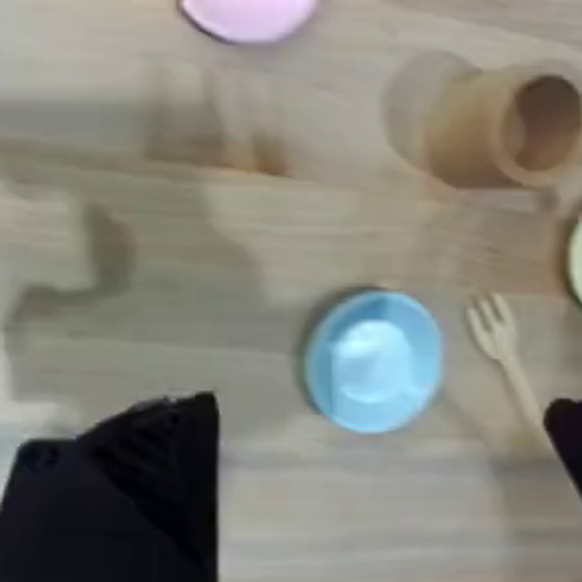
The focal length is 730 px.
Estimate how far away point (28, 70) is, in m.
0.33
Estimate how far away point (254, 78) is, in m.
0.35
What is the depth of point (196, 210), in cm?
36.1
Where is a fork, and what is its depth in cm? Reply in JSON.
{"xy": [491, 317], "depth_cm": 41.9}
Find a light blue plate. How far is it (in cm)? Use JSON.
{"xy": [375, 345], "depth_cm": 39.9}
